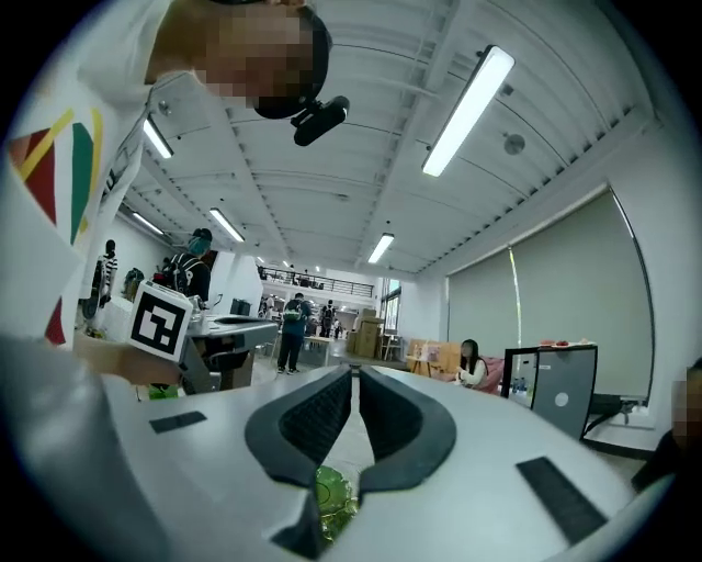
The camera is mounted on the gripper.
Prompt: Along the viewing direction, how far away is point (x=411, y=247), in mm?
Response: 3377 mm

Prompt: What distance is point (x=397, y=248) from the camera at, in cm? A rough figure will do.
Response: 351 cm

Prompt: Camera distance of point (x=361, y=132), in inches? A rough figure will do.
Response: 52 in

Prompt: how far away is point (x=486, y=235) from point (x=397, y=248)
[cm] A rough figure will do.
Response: 175 cm

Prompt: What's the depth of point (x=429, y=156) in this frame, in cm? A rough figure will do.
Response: 113 cm

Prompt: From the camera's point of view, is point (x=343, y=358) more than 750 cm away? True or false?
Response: false

